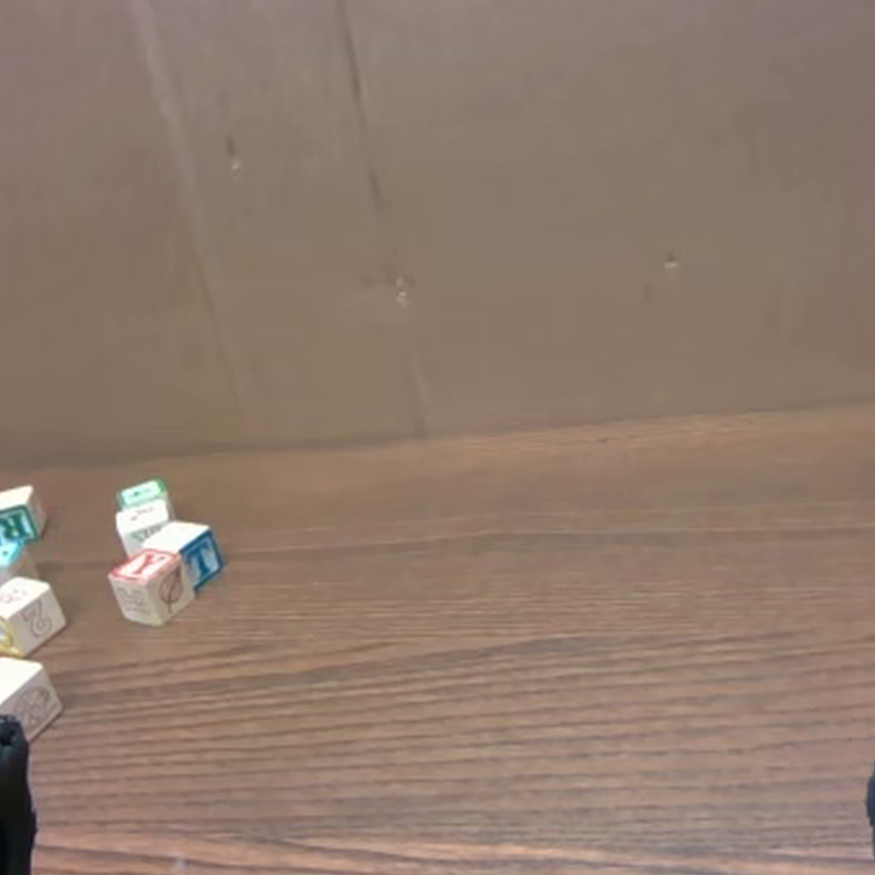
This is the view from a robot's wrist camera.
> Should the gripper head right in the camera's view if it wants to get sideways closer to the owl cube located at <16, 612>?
no
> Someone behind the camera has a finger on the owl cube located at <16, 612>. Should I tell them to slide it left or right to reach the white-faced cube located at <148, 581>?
right
